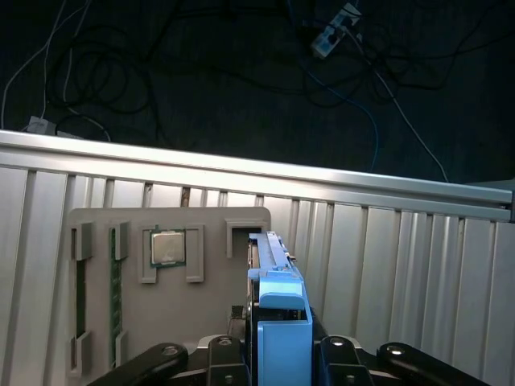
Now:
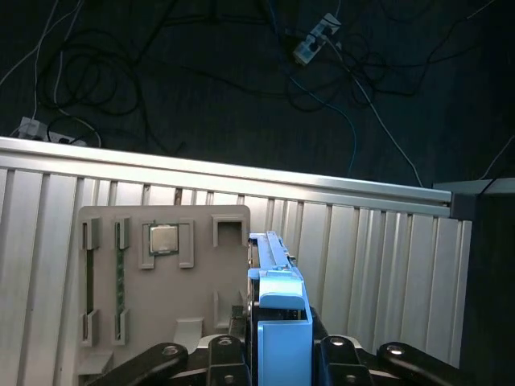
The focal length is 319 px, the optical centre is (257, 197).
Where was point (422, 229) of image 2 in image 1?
[477, 236]
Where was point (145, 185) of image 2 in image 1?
[146, 183]
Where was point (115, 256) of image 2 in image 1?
[110, 268]
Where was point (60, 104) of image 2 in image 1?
[70, 103]
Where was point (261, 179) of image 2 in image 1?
[283, 176]
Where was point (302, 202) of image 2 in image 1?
[333, 203]
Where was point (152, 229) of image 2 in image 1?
[154, 236]
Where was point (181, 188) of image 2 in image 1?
[189, 187]
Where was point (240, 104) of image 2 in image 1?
[254, 100]
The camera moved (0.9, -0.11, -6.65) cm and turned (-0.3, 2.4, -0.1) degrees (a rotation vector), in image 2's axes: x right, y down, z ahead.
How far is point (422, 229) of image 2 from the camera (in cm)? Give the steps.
In image 1: (477, 236)
Lens distortion: small
With the camera's turn undone = (477, 236) rotated by (0.3, -2.4, 0.1) degrees = (458, 234)
Disparity in x = 458 - 422 = 36 px
Pixels from centre = 458 - 257 = 201 px
Depth = (focal length * move right - pixels from centre * move ahead) / disparity = (319 * 0.9 - 201 * (-6.65)) / 36 = (287.1 - (-1336.65)) / 36 = 1623.75 / 36 = 45.1 cm
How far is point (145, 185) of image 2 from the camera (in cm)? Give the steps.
In image 1: (146, 183)
Lens distortion: small
With the camera's turn undone = (146, 183) rotated by (0.3, -2.4, 0.1) degrees = (131, 181)
Disparity in x = 131 - 145 = -14 px
Pixels from centre = 131 - 257 = -126 px
Depth = (focal length * move right - pixels from centre * move ahead) / disparity = (319 * 0.9 - (-126) * (-6.65)) / (-14) = (287.1 - 837.9) / (-14) = -550.8 / (-14) = 39.3 cm
